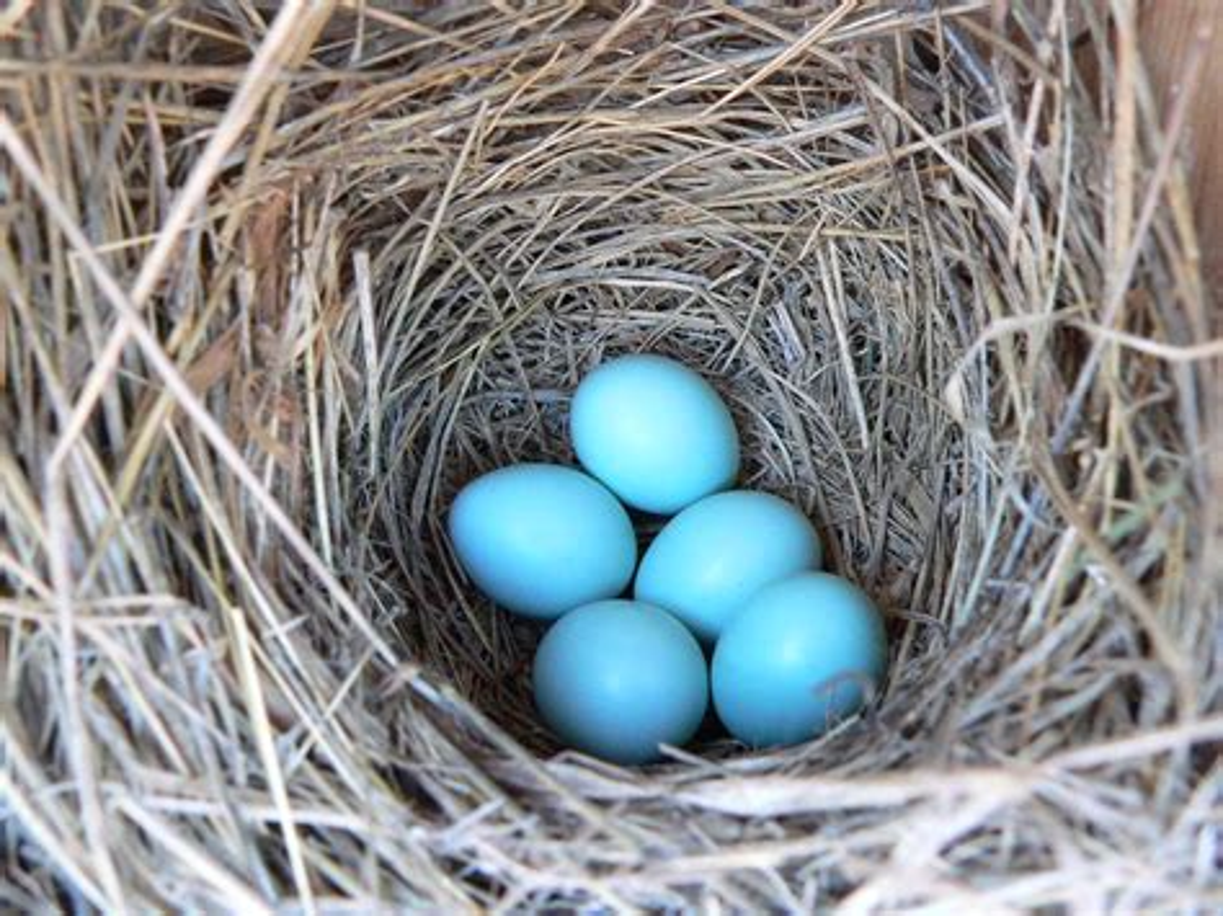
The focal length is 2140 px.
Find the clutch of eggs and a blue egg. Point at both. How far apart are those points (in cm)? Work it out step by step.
Clutch of eggs: pixel (677, 579), depth ≈ 23.1 cm
Blue egg: pixel (726, 556), depth ≈ 22.8 cm
Difference across the image ≈ 0.6 cm
Depth difference = 23.1 - 22.8 = 0.3 cm
Total distance = √(difference across the image² + depth difference²) = √(0.6² + 0.3²) = 0.7 cm
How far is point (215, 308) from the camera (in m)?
0.196
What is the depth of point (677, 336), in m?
0.249
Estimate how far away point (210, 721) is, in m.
0.186
